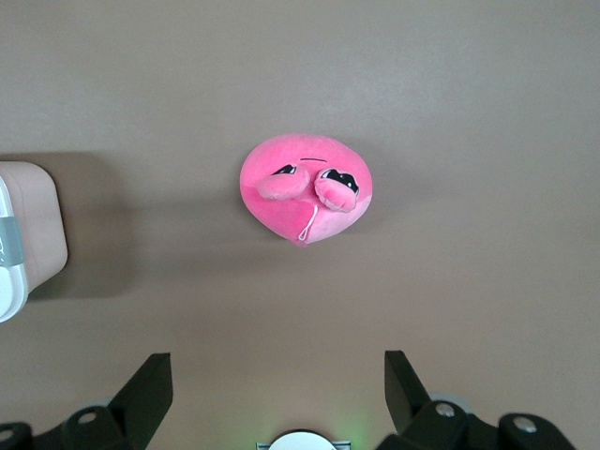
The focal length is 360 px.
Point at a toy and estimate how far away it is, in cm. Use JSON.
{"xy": [306, 187], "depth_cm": 43.9}
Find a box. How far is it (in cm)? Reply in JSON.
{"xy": [29, 226], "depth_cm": 52.0}
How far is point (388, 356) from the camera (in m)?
0.149
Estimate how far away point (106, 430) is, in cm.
9.8
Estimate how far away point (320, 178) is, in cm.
41.8
